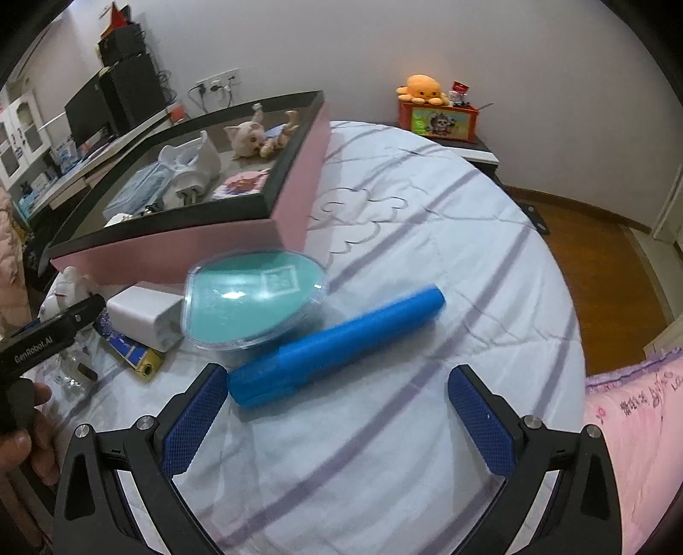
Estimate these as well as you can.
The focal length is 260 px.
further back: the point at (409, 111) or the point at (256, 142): The point at (409, 111).
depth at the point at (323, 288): 11.5 cm.
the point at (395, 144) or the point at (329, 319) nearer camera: The point at (329, 319).
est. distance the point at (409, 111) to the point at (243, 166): 92.5 cm.
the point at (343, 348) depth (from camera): 10.4 cm.
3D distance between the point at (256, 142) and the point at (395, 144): 14.5 cm.
